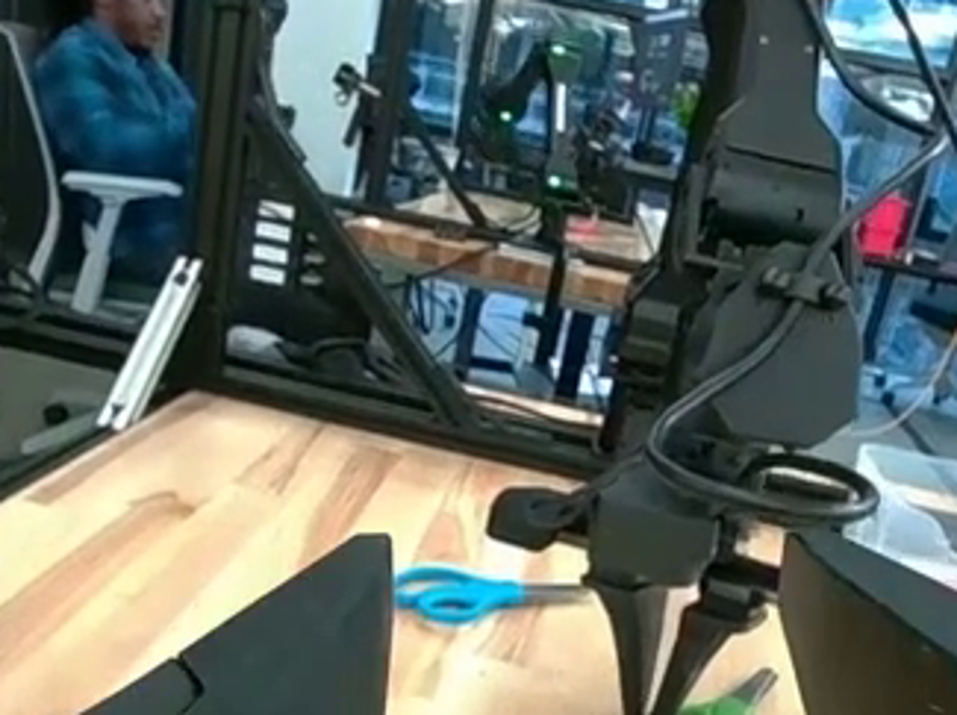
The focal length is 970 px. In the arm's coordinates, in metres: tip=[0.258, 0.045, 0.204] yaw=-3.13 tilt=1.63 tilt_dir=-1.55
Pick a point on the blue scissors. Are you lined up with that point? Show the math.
Blue scissors: pixel (454, 598)
Going straight down, the gripper lands: below the picture
Error right in the picture ≈ -0.018 m
Error up in the picture ≈ 0.386 m
Picture right, in the arm's axes = (cos(yaw), sin(yaw)) = (cos(-3.13), sin(-3.13)) = (-1.000, -0.012)
Picture up, in the arm's axes = (-sin(yaw), cos(yaw)) = (0.012, -1.000)
Move = error right * picture right + error up * picture up = -0.018 * (-1.000, -0.012) + 0.386 * (0.012, -1.000) = (0.023, -0.386) m
Goal = tip + move = (0.258, 0.045) + (0.023, -0.386) = (0.281, -0.341) m
Length of the move = sqrt(0.023^2 + (-0.386)^2) = 0.387 m
Lined up (within 0.02 m)? 0.387 >= 0.02, so no
